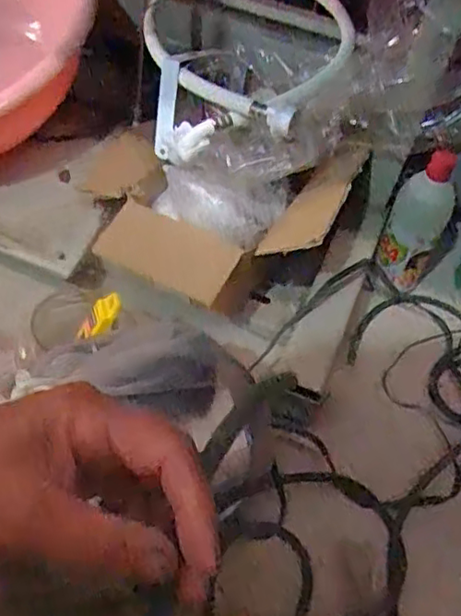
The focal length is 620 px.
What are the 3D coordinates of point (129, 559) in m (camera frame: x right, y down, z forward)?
(-0.038, 0.095, 0.240)

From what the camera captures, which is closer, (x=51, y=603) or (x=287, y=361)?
(x=51, y=603)

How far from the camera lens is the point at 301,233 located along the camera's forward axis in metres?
0.589

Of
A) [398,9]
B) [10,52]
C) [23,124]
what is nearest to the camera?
[398,9]

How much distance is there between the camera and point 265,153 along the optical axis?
0.619 metres

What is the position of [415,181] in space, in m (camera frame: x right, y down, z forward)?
(0.205, -0.141, 0.688)

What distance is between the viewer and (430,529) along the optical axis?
2.064 ft

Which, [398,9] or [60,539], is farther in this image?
[398,9]

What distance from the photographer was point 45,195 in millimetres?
701

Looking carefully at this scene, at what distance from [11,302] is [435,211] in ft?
1.617

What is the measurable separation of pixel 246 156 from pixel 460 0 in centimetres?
23.8

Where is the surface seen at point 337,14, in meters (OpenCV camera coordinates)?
(0.118, -0.322, 0.666)

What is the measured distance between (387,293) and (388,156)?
174 mm

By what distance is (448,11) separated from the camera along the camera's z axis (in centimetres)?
55.2

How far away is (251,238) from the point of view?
2.062ft

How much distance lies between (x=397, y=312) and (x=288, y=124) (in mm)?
293

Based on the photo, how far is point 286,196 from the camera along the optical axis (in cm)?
68.5

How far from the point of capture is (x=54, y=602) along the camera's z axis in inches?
9.65

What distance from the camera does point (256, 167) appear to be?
613 millimetres

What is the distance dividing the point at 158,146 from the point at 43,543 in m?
0.480

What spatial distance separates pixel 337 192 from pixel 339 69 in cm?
13.6

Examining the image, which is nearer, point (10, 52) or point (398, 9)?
point (398, 9)

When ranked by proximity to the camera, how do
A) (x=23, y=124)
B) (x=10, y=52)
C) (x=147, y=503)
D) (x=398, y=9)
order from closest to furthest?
(x=147, y=503), (x=398, y=9), (x=23, y=124), (x=10, y=52)
